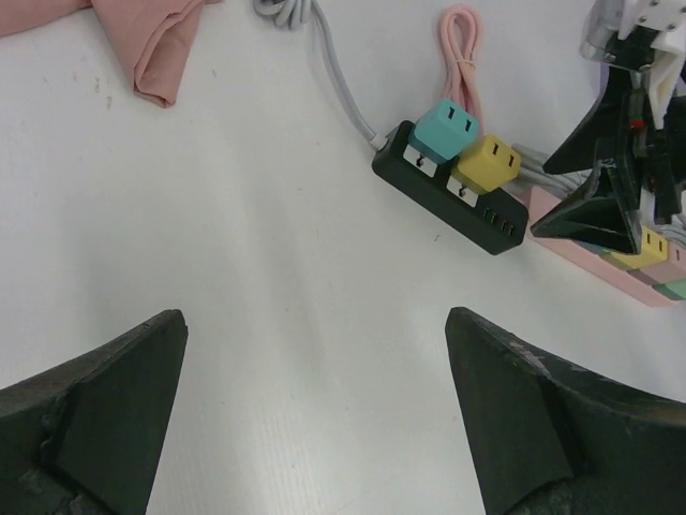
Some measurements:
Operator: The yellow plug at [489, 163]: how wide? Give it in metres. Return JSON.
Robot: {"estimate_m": 0.047}
